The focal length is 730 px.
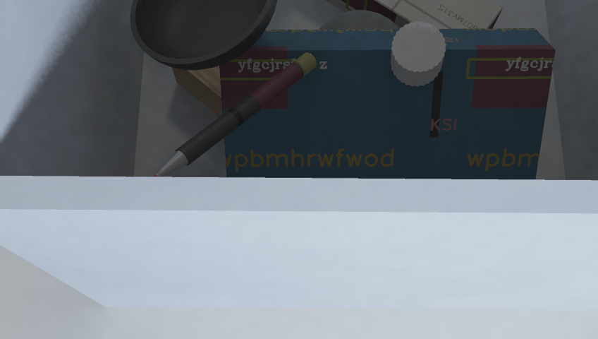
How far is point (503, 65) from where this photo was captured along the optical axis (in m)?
0.381

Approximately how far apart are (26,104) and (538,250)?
208 mm

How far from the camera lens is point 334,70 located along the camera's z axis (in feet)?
1.262

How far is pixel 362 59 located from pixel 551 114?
0.170m

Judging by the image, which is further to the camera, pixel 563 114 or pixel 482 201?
pixel 563 114

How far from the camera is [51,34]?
0.308 metres

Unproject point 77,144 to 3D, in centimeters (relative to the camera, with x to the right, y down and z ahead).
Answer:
(-10.5, -1.2, 34.6)

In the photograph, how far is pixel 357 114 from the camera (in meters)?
0.396

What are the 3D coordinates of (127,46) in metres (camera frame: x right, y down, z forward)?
(-0.105, -0.075, 0.449)

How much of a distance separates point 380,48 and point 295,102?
2.10 inches

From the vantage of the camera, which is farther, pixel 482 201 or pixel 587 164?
pixel 587 164

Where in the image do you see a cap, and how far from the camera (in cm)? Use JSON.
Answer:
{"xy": [417, 53], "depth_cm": 35.4}

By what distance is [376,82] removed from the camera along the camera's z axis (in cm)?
38.7

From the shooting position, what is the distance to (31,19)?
285 millimetres

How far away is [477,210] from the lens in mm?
236

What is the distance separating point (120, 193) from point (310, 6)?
0.998 ft

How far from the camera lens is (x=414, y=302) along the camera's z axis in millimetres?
420

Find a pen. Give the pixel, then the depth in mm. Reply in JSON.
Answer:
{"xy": [238, 114], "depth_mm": 348}

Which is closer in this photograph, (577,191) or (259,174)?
(577,191)
